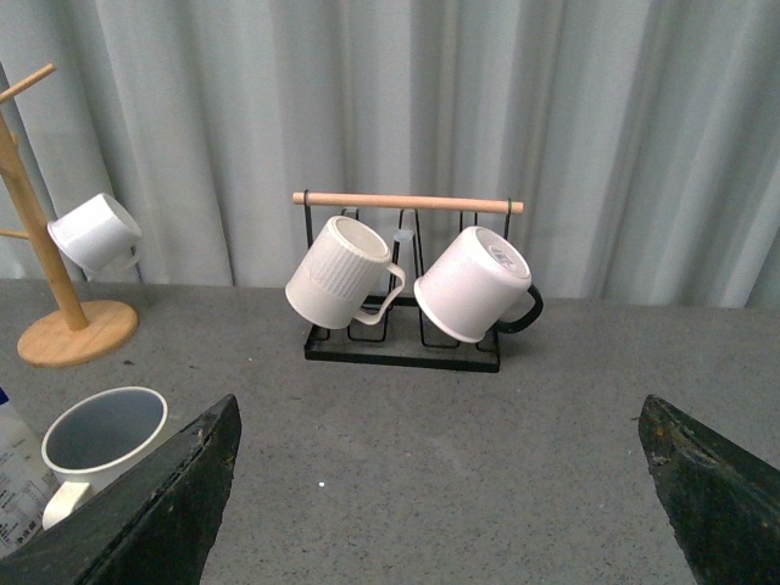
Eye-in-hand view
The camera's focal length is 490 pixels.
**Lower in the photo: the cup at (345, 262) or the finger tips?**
The finger tips are lower in the photo.

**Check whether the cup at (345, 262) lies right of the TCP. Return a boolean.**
False

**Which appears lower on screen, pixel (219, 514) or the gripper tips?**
Pixel (219, 514) is lower in the shot.

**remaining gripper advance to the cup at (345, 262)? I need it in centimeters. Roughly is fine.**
36 centimeters or so.

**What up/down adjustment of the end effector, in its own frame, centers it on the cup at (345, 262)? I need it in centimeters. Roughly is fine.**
You'd move 14 centimeters down.

